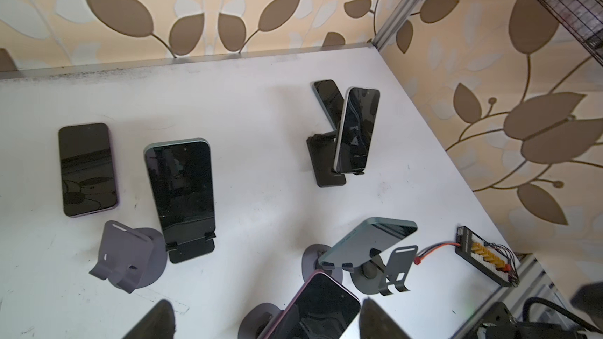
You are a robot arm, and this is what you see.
**Question:** What forward distance along the tool axis separates the fingertips from the phone stand at <132, 250> (centimetres)?
**Answer:** Roughly 14.6 cm.

**Question:** Is the phone stand at <132, 250> left or right of the robot hand?
**Answer:** Left.

